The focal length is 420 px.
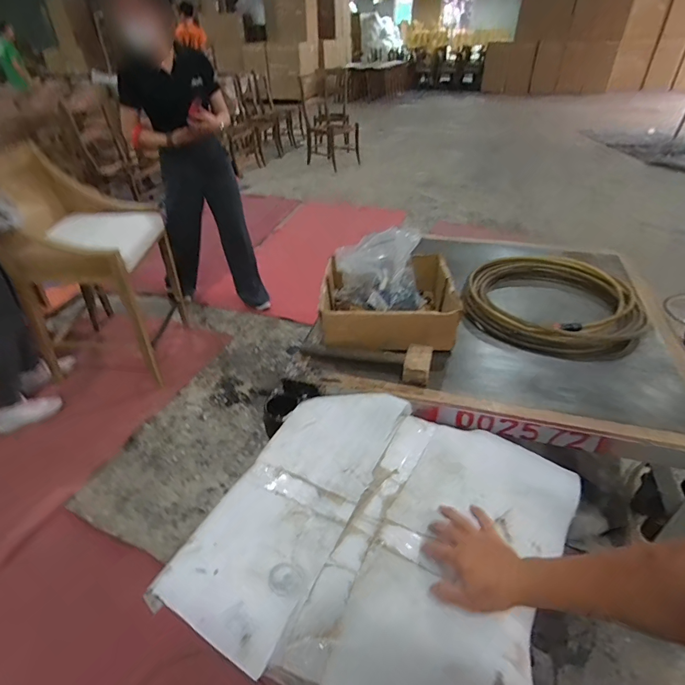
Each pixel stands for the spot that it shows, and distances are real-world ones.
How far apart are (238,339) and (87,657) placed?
142.4 centimetres

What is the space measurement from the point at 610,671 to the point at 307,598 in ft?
3.193

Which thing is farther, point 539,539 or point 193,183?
point 193,183

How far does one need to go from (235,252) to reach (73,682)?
190.2 centimetres

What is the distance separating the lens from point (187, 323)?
2.436 m

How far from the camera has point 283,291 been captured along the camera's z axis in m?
2.670

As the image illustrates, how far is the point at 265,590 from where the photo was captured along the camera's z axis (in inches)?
22.63

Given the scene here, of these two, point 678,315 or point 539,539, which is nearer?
point 539,539

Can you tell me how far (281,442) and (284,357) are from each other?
131.7cm

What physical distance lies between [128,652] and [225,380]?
1.065m

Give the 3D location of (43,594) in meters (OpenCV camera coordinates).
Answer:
(-0.907, 0.765, 1.258)

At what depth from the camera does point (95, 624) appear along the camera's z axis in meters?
1.212

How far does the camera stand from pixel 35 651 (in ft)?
3.782

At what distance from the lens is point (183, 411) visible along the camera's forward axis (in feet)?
6.021

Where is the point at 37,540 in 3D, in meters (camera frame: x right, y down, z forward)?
(-1.024, 0.666, 1.392)

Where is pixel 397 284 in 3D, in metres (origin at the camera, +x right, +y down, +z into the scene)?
(0.141, -0.148, 1.062)

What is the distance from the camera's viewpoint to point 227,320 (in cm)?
239.9

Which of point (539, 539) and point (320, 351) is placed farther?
point (320, 351)

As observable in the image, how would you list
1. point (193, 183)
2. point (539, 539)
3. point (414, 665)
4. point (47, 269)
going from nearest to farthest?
point (414, 665) < point (539, 539) < point (47, 269) < point (193, 183)

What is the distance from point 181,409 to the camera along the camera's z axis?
6.053ft

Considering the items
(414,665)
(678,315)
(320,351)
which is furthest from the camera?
(678,315)

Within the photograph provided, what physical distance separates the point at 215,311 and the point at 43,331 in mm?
871

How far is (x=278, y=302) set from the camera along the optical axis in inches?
102.69
